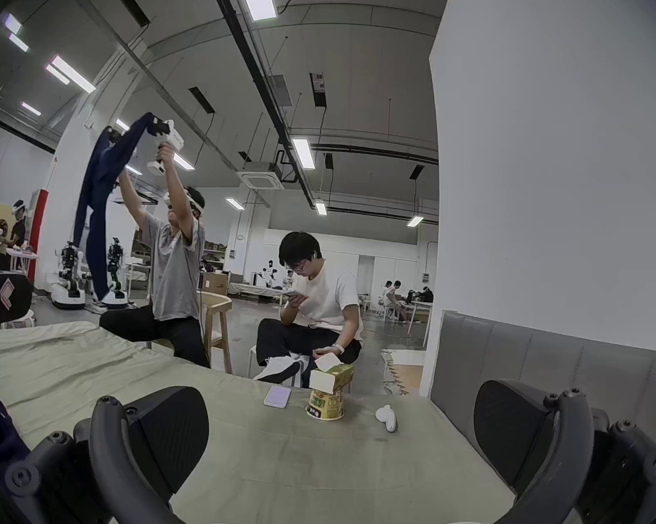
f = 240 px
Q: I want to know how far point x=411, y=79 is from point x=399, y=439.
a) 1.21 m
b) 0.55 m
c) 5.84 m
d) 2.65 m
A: c
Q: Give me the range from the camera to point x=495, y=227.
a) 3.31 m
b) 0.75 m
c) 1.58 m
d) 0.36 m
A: b
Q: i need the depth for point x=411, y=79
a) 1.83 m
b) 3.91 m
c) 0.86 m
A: b
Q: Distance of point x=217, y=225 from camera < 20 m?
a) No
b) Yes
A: b
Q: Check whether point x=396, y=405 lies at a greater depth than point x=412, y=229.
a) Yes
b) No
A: b
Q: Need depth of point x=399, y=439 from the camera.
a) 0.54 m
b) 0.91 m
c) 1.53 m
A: a
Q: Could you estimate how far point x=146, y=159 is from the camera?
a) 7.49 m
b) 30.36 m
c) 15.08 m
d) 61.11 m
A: a
